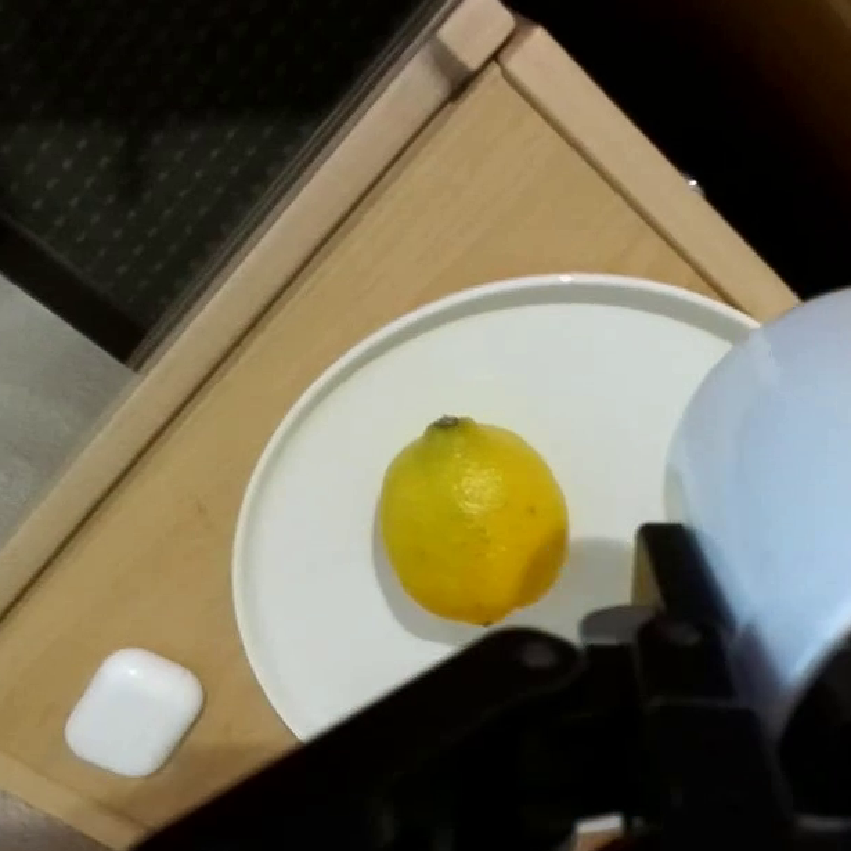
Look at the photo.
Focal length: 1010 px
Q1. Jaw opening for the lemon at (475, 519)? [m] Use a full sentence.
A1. The estimated width of the lemon at (475, 519) is 0.065 meters.

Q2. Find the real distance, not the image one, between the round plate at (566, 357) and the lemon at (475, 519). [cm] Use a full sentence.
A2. Going straight from the round plate at (566, 357) to the lemon at (475, 519) covers 7.5 centimeters.

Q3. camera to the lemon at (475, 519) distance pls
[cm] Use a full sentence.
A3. The lemon at (475, 519) lies at roughly 34.0 centimeters from the camera.

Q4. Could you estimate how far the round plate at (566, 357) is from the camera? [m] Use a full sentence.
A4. The camera sees the round plate at (566, 357) at a depth of 0.374 meters.

